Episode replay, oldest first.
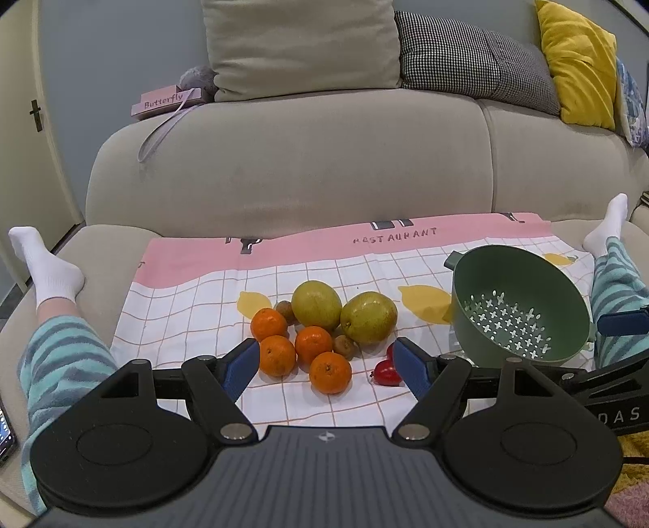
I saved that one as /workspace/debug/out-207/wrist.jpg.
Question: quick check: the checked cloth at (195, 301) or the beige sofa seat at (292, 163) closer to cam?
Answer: Weighing the checked cloth at (195, 301) against the beige sofa seat at (292, 163) for camera distance, the nearer is the checked cloth.

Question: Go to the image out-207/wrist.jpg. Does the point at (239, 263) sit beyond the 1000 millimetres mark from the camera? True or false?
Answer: false

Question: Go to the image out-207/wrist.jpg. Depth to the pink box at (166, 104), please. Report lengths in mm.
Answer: The camera sees the pink box at (166, 104) at a depth of 548 millimetres.

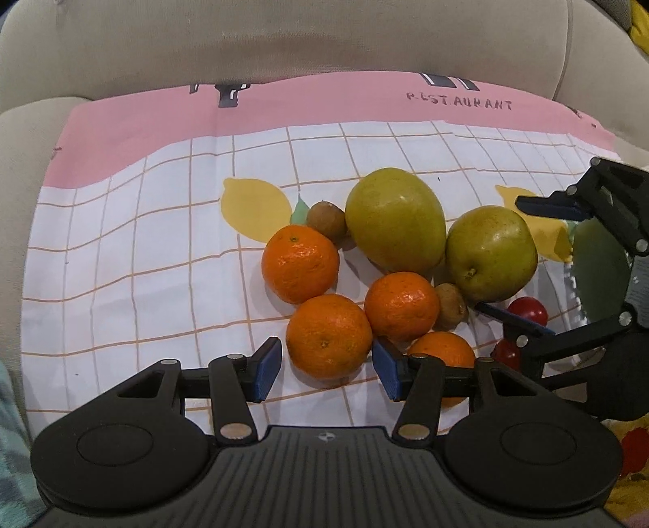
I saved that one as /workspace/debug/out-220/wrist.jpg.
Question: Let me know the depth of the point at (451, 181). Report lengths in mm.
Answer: Relative to the camera, the point at (451, 181) sits at a depth of 234 millimetres.

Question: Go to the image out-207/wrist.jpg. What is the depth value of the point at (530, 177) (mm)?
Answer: The picture puts the point at (530, 177) at a depth of 596 millimetres.

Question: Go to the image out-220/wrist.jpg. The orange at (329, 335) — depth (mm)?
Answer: The camera sees the orange at (329, 335) at a depth of 146 millimetres.

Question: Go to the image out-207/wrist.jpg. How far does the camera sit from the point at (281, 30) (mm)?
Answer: The point at (281, 30) is at a depth of 467 millimetres.

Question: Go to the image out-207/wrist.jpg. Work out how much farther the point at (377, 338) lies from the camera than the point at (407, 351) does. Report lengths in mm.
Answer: From the viewpoint, the point at (377, 338) is farther than the point at (407, 351) by approximately 214 millimetres.

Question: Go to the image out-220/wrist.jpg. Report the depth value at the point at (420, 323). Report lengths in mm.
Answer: In camera coordinates, the point at (420, 323) has a depth of 157 millimetres.

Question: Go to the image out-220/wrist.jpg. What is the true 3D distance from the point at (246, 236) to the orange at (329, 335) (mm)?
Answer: The distance from the point at (246, 236) to the orange at (329, 335) is 96 millimetres.

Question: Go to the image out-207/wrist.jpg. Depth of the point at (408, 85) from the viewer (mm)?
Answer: Along the camera's viewing axis, the point at (408, 85) is 585 millimetres out.

